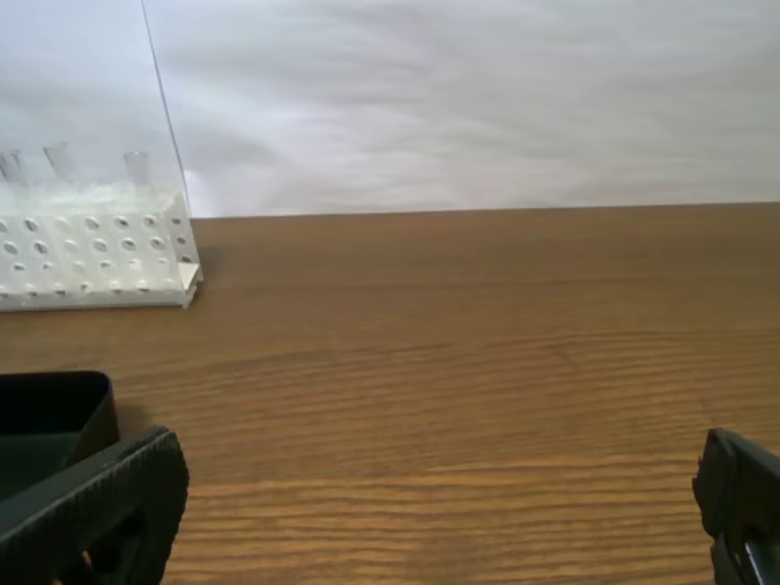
Input: distance from fingertips to the rack @ (69, 246)? No need to be exact.
Output: 45 centimeters
Input: I'd like the distance from the camera to the tray @ (4, 418). No need to be exact.
Output: 32 centimeters
Input: Exercise: find the lateral displacement from the fingertips to the tray @ (4, 418). No need to be exact.
Output: left by 27 centimeters
